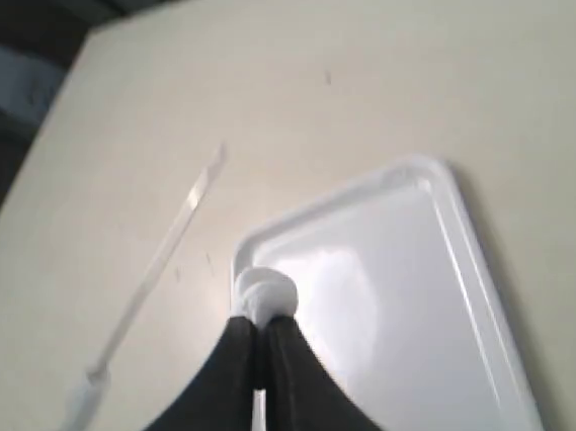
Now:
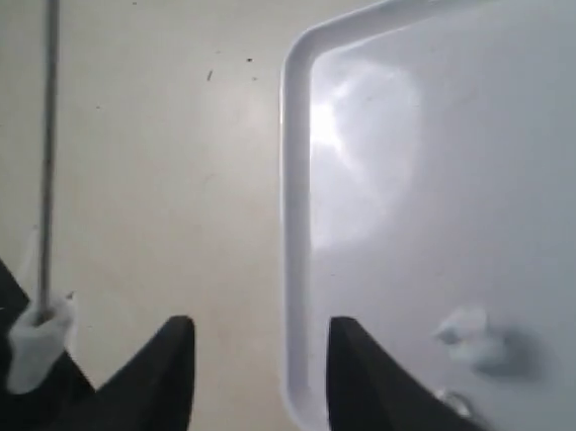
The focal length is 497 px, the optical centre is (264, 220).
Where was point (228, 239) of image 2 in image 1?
hidden
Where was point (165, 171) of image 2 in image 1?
[143, 367]
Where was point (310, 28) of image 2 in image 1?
[250, 236]
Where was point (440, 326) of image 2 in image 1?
out of view
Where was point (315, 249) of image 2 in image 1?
hidden
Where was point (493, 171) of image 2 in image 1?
[392, 323]
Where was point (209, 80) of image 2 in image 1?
[178, 284]
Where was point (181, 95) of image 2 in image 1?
[156, 299]
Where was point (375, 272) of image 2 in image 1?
hidden
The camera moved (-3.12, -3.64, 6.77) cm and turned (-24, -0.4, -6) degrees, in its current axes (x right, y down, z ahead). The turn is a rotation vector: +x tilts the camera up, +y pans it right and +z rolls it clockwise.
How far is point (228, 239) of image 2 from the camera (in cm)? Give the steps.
Same point in image 1: hidden, so can't triangulate
Estimated depth: about 37.2 cm
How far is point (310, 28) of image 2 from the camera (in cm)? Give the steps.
Same point in image 1: (250, 236)
Lens distortion: small
With the camera's turn undone = (250, 236) rotated by (24, 0.4, 6) degrees = (262, 16)
Disparity in x = 262 - 310 = -48 px
Pixels from centre = 262 - 264 = -2 px
Depth = (focal length * move right - pixels from centre * move ahead) / disparity = (497 * (-3.12) - (-2) * 6.77) / (-48) = (-1550.64 - (-13.54)) / (-48) = -1537.1 / (-48) = 32.0 cm
